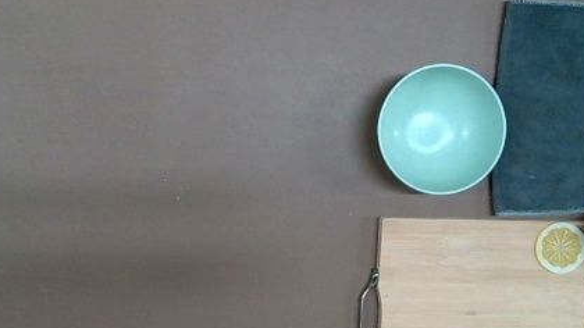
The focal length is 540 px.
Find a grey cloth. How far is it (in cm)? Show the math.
Position in the image: (552, 52)
Edges: (541, 215), (557, 1)
Size in pixels = √((557 - 541)² + (215 - 1)²) = 215 px
Real size ≈ 23.8 cm
Depth = focal length × real size / size in pixels = 540 × 23.8 / 215 = 59.8 cm
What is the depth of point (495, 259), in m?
0.602
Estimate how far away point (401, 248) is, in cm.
59.8
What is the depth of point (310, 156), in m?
0.597
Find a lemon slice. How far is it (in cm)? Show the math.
Position in the image: (562, 246)
Edges: (561, 223), (561, 273)
Size in pixels = 273 - 223 = 50 px
Real size ≈ 5.7 cm
Depth = focal length × real size / size in pixels = 540 × 5.7 / 50 = 61.6 cm
